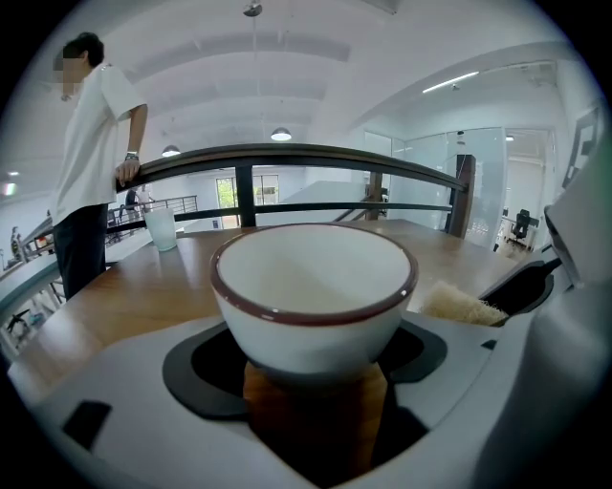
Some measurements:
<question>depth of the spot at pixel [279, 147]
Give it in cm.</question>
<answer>46.4 centimeters.</answer>
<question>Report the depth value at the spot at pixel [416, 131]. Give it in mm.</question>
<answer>2721 millimeters.</answer>
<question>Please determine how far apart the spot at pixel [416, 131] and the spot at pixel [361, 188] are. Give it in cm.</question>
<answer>269.6 centimeters.</answer>
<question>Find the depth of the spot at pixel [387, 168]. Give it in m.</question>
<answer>0.601 meters.</answer>
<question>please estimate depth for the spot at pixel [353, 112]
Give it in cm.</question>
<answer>224.6 centimeters.</answer>
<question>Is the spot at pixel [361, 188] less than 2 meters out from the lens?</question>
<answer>No.</answer>
